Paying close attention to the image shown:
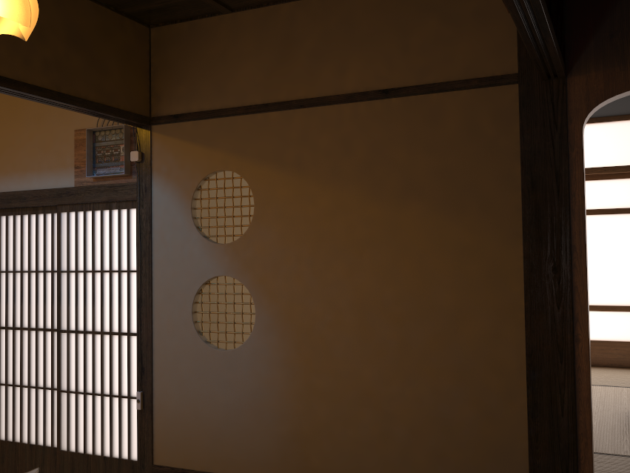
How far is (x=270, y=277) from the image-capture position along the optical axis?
11.8 feet

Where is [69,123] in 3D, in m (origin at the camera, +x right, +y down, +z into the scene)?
(-1.56, -0.72, 4.24)

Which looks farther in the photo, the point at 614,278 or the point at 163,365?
the point at 614,278

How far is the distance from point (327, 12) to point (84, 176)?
1856mm

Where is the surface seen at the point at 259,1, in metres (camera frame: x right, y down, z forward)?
(-0.30, -1.29, 3.60)

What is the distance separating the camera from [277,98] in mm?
3594

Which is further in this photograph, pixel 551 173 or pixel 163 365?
pixel 163 365

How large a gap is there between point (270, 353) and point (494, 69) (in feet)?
6.12

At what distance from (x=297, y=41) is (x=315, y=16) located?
6.4 inches

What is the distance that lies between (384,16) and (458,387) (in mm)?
1887

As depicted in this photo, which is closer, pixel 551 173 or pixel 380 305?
pixel 551 173

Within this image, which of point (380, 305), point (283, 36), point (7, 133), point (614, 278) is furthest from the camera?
point (614, 278)

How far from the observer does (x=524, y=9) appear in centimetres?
210

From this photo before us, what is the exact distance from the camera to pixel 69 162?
13.9ft

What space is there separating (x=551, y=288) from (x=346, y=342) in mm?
1062

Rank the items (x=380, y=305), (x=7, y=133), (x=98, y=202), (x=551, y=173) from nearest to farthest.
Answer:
(x=551, y=173) → (x=380, y=305) → (x=98, y=202) → (x=7, y=133)

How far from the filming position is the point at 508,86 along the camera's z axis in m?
3.06

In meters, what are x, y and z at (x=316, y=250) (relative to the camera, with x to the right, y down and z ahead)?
(0.01, 0.08, 3.48)

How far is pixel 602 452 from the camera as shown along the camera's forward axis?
390cm

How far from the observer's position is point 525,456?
300 centimetres

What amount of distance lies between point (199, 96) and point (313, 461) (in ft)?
6.98

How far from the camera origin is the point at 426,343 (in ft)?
10.5

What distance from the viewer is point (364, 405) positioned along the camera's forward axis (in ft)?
11.0
